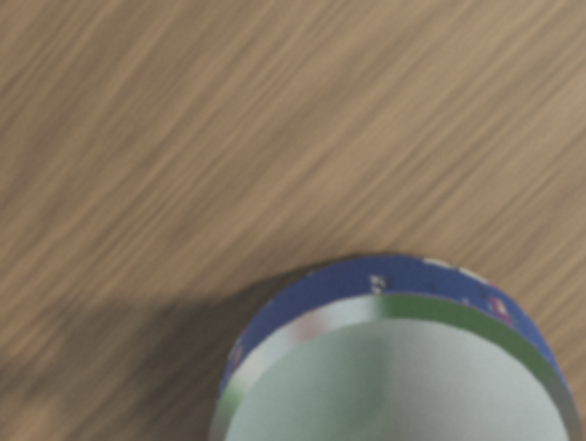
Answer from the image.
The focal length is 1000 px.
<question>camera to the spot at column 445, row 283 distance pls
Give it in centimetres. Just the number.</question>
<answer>22.1</answer>
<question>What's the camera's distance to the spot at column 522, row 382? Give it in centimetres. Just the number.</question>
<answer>21.1</answer>
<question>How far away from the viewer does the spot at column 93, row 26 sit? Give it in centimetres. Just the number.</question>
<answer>23.0</answer>
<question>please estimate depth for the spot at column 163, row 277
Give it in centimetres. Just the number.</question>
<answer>24.6</answer>
